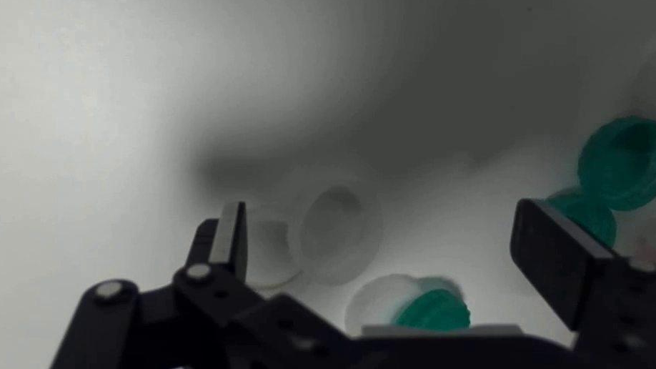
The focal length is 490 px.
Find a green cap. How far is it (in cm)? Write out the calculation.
Location: (630, 154)
Edge pixels: (606, 205), (649, 119)
Apparent size = sqrt((649 - 606)^2 + (205 - 119)^2) = 96 px
Actual size ≈ 4.0 cm
Distance = focal length * actual size / apparent size = 490 * 4.0 / 96 = 20.4 cm
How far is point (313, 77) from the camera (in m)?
0.182
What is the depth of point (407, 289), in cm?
21.5
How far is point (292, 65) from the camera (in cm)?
18.0
